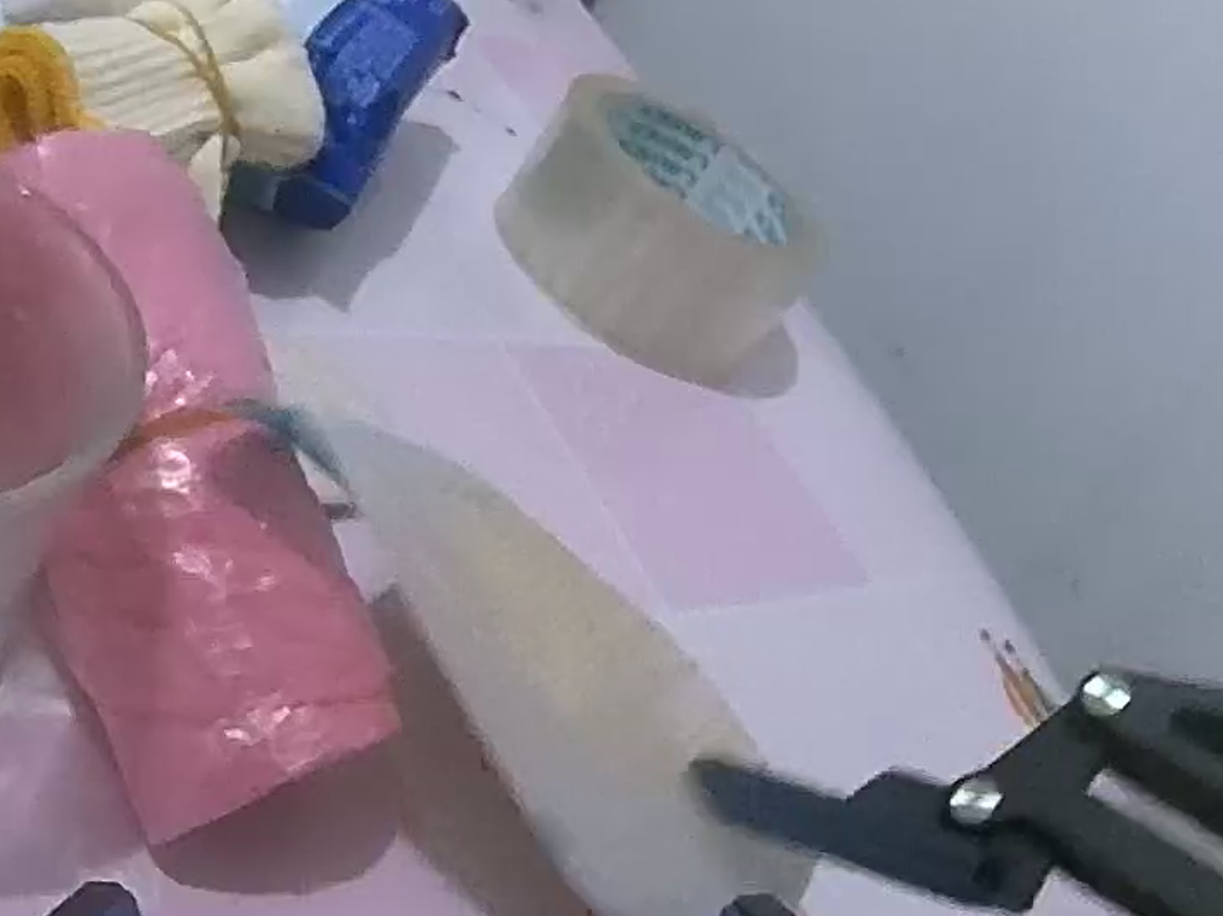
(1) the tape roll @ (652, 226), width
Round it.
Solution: About 10 centimetres.
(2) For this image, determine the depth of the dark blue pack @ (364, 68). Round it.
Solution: 32 centimetres, roughly.
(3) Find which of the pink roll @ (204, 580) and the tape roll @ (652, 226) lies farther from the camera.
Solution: The tape roll.
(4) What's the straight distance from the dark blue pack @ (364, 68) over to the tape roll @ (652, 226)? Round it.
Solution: Straight line: 10 centimetres.
